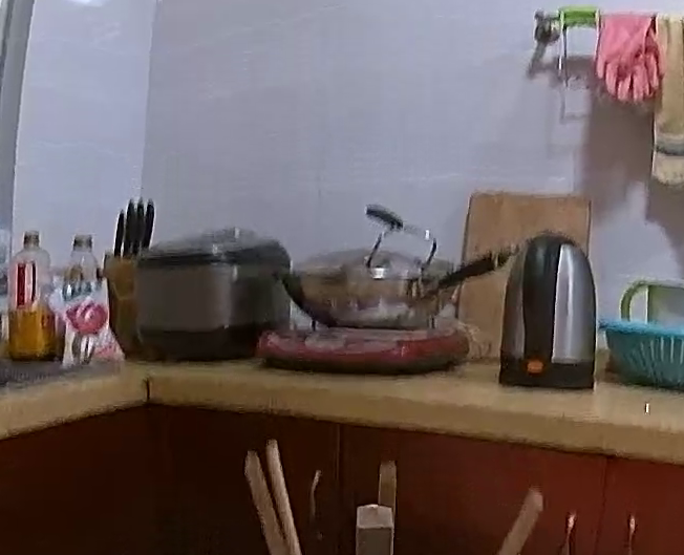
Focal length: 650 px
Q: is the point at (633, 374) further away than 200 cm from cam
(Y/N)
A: N
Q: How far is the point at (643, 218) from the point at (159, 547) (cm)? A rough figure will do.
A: 112 cm
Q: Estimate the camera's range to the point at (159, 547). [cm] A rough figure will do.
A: 102 cm
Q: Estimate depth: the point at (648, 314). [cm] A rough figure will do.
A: 103 cm
